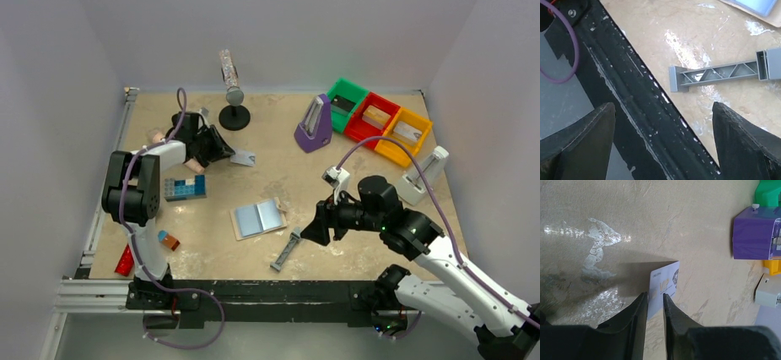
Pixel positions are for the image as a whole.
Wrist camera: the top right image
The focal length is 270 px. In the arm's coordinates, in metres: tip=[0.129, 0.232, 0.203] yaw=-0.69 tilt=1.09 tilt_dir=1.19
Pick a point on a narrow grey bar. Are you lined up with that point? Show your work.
Narrow grey bar: at (728, 71)
Spot straight below the gripper: (748, 109)
Error right in the image ≈ -0.016 m
Error up in the image ≈ 0.043 m
Image right, in the arm's axes = (cos(yaw), sin(yaw)) = (cos(-0.69), sin(-0.69)) = (0.771, -0.637)
Image up, in the arm's axes = (-sin(yaw), cos(yaw)) = (0.637, 0.771)
Move = error right × image right + error up × image up = -0.016 × (0.771, -0.637) + 0.043 × (0.637, 0.771) = (0.015, 0.043) m
Target = tip + move = (0.129, 0.232) + (0.015, 0.043) = (0.144, 0.275) m
Length of the move = √(0.015² + 0.043²) = 0.046 m
Lined up (within 0.02 m)? 0.046 ≥ 0.02, so no
